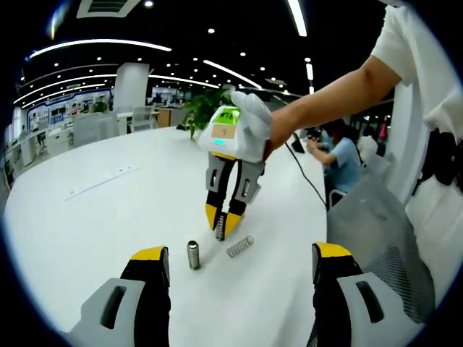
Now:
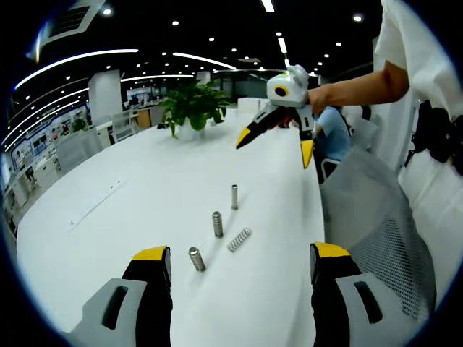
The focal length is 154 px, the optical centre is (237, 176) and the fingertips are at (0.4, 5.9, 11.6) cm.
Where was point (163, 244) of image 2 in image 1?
[161, 243]
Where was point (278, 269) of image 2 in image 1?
[275, 281]
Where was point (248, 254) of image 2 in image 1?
[247, 262]
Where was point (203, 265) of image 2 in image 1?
[200, 264]
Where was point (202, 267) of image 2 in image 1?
[198, 266]
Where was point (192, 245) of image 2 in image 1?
[192, 239]
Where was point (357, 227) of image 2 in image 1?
[359, 255]
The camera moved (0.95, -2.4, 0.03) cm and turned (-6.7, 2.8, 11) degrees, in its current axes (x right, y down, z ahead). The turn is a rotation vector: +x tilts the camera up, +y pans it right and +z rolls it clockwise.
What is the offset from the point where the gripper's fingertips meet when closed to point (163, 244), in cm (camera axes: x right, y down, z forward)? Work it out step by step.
In image 1: (161, 243)
Lens distortion: too large to triangulate
Depth by eye ≈ 24.3 cm
Right of the camera ≈ -14.0 cm
Down from the camera ≈ 12.8 cm
Offset = (right, down, depth) − fingertips = (-14.0, 12.8, 24.3) − (0.4, 5.9, 11.6) = (-14.4, 6.9, 12.7) cm
Would closing now pinch that exact spot? no
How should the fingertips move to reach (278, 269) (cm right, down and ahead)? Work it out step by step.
In image 1: (275, 281)
Lens distortion: too large to triangulate
Depth by eye ≈ 20.9 cm
Right of the camera ≈ 6.5 cm
Down from the camera ≈ 15.0 cm
Offset = (right, down, depth) − fingertips = (6.5, 15.0, 20.9) − (0.4, 5.9, 11.6) = (6.1, 9.1, 9.3) cm
Would closing now pinch that exact spot? no
